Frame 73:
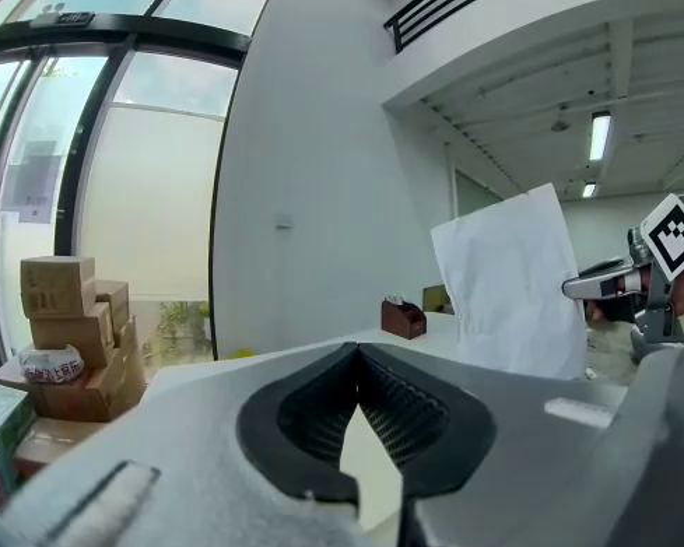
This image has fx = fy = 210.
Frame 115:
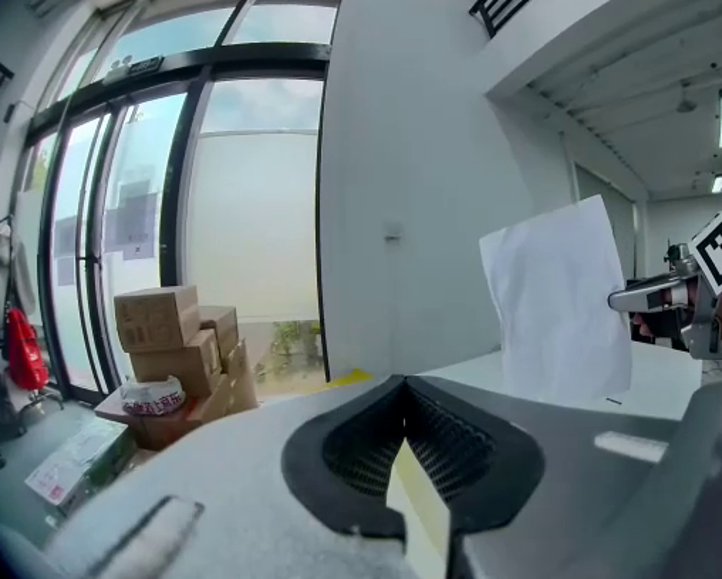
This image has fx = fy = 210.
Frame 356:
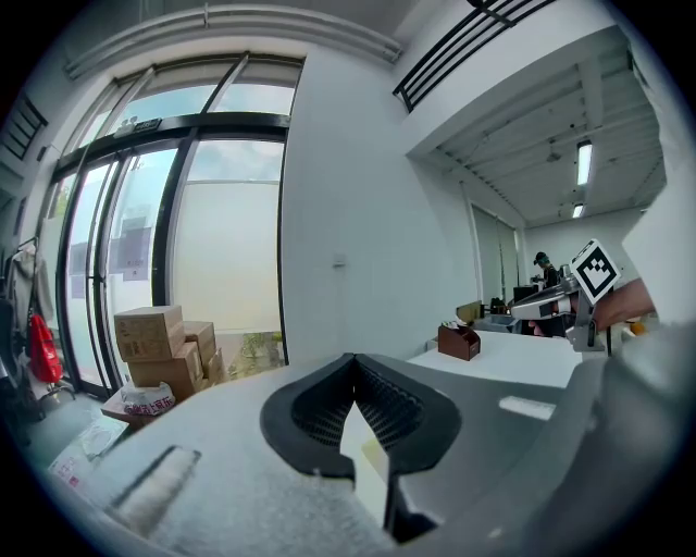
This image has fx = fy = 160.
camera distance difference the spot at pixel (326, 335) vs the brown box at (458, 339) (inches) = 18
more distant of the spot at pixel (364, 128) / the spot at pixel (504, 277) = spot at pixel (504, 277)
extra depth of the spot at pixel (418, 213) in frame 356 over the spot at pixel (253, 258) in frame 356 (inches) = 12
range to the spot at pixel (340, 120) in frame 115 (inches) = 38
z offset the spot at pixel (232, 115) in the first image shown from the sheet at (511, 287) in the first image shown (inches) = 25
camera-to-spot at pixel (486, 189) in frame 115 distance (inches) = 45
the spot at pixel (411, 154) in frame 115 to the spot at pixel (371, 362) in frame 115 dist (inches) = 46
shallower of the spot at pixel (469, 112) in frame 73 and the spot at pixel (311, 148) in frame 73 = spot at pixel (311, 148) in frame 73
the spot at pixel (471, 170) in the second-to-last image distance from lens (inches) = 44
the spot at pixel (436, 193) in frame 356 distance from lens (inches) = 64
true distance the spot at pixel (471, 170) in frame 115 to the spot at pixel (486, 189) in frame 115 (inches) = 7
